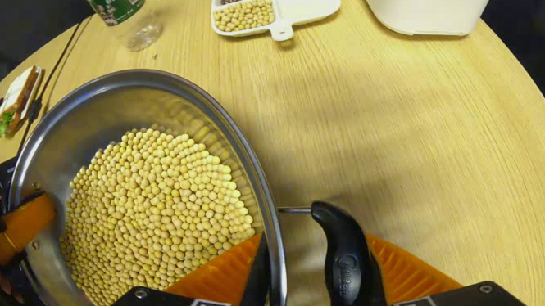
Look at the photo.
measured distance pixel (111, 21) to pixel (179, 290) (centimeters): 33
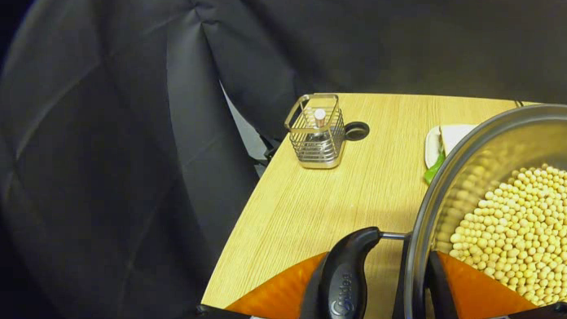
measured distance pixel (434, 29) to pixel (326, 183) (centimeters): 41
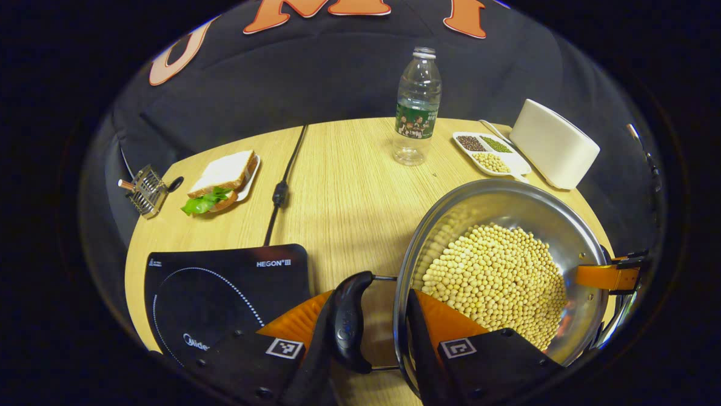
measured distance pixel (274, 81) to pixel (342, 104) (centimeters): 19
